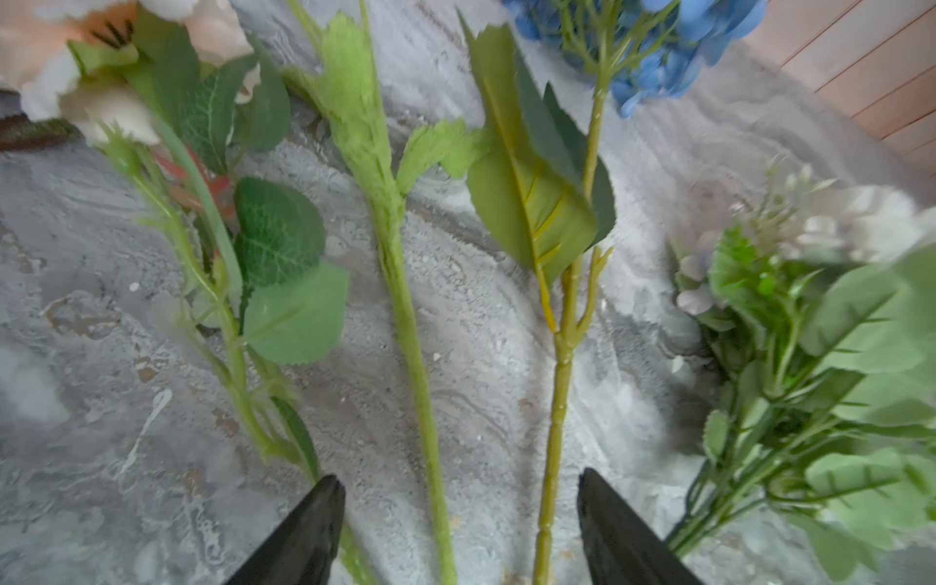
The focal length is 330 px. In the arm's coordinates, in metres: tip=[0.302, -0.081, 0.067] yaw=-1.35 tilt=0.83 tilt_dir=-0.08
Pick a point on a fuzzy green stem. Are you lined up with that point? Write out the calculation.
Fuzzy green stem: pixel (405, 303)
Spot straight below the gripper: (415, 465)
Offset right in the picture ~ -0.009 m
Offset up in the picture ~ 0.068 m
Picture right, in the arm's axes = (cos(yaw), sin(yaw)) = (cos(-1.35), sin(-1.35)) = (0.219, -0.976)
Picture up, in the arm's axes = (-sin(yaw), cos(yaw)) = (0.976, 0.219)
Move = offset right * picture right + offset up * picture up = -0.009 * (0.219, -0.976) + 0.068 * (0.976, 0.219) = (0.064, 0.024) m
Target = tip + move = (0.302, -0.081) + (0.064, 0.024) = (0.366, -0.057) m
Distance to move = sqrt(0.064**2 + 0.024**2) = 0.068 m
Lined up (within 0.02 m)? 0.068 >= 0.02, so no
